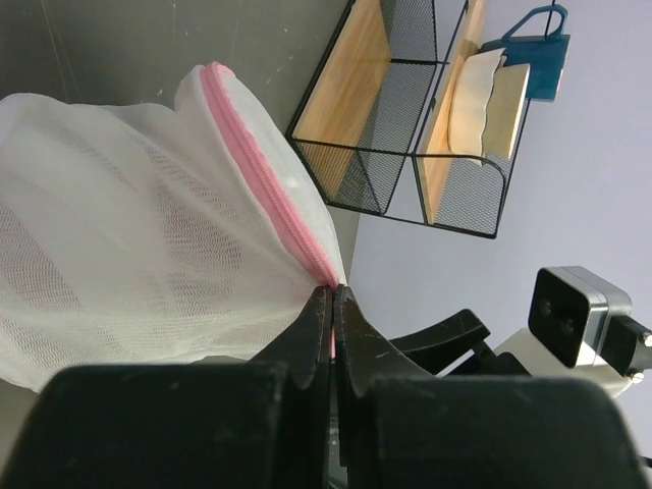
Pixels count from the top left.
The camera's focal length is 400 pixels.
* **depth of the surface at (x=266, y=194):** 14.0 centimeters
* **closer one (the surface at (x=450, y=346), the surface at (x=235, y=173)):** The surface at (x=235, y=173)
* **depth at the surface at (x=241, y=22):** 37.0 centimeters
